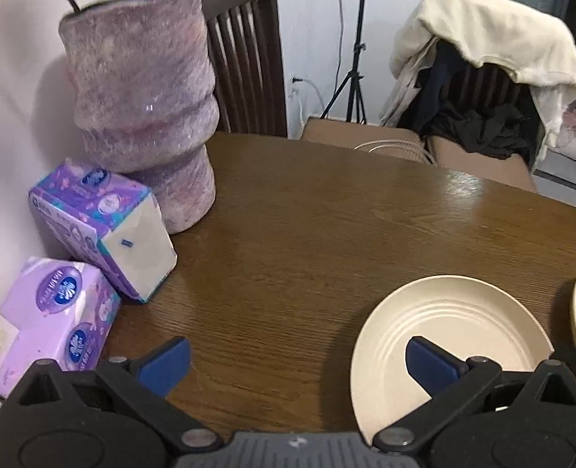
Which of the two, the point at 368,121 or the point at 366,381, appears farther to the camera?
the point at 368,121

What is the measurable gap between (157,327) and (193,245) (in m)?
0.101

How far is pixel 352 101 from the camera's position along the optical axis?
151.1cm

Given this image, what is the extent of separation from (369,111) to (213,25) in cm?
119.5

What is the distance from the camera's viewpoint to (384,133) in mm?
1062

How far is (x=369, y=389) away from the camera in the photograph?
0.781ft

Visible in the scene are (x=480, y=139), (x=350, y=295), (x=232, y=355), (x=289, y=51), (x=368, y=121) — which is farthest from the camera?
(x=368, y=121)

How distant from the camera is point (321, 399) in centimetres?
24.9

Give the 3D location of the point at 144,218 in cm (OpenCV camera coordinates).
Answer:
(-12.1, -1.4, 26.8)

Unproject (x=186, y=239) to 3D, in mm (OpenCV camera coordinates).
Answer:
(-113, 6, 364)

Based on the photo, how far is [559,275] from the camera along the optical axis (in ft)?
1.077

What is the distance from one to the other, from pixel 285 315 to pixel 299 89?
4.235 feet

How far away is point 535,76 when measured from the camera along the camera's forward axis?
0.829m

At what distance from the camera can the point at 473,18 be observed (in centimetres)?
78.9

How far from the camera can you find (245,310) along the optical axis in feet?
1.001

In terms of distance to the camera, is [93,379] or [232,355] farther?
[232,355]

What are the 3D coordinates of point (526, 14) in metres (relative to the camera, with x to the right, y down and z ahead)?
(0.779, -0.756, 0.730)

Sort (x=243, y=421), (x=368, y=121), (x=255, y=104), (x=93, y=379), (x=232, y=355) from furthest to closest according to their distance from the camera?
(x=368, y=121) → (x=255, y=104) → (x=232, y=355) → (x=243, y=421) → (x=93, y=379)

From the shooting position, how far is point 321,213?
0.392 metres

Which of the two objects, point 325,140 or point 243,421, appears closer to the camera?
point 243,421

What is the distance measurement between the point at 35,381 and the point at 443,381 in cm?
13.0

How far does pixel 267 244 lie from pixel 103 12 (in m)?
0.274

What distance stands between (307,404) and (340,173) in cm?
29.8
